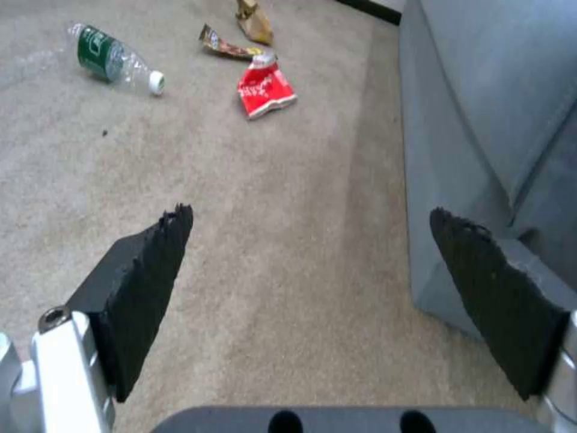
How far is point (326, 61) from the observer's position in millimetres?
952

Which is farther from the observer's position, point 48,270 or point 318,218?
point 318,218

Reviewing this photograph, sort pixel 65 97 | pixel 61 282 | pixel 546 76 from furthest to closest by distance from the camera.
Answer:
1. pixel 65 97
2. pixel 61 282
3. pixel 546 76

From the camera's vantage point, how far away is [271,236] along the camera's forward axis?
425 mm

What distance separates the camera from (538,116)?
23.3 centimetres

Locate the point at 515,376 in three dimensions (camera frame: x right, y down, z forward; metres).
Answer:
(0.066, 0.035, 0.085)

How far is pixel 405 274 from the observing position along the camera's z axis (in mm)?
441

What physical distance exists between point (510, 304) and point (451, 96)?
1.335 ft

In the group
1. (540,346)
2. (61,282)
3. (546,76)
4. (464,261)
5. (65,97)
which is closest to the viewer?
(540,346)

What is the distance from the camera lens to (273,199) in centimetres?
47.5

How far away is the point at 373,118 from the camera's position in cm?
75.5

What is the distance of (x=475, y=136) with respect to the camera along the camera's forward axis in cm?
31.9

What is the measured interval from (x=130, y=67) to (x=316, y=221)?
16.96 inches

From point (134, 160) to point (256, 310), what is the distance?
276 millimetres

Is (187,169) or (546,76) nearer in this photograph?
(546,76)

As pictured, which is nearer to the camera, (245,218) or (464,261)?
(464,261)

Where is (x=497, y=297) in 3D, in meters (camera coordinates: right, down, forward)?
(0.065, 0.018, 0.090)

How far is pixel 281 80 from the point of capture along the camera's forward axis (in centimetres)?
70.0

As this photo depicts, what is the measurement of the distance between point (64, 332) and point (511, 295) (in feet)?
0.380

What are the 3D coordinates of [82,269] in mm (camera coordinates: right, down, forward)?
(-233, 43, 327)

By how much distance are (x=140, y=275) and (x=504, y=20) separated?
1.255 ft

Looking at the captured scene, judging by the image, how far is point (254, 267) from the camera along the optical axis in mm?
385
